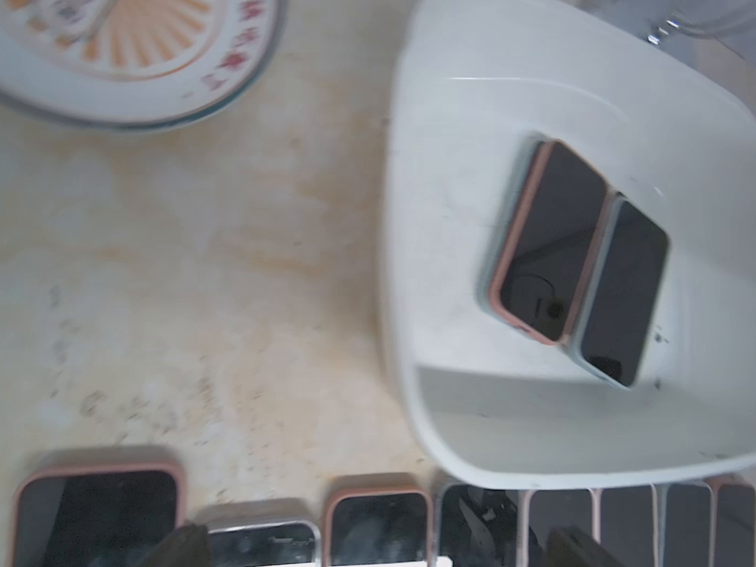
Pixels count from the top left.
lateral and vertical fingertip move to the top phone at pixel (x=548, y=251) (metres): 0.141 to the right and 0.008 up
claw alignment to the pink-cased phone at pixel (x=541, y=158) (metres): 0.141 to the right and 0.067 up
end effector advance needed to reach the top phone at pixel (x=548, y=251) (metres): 0.211
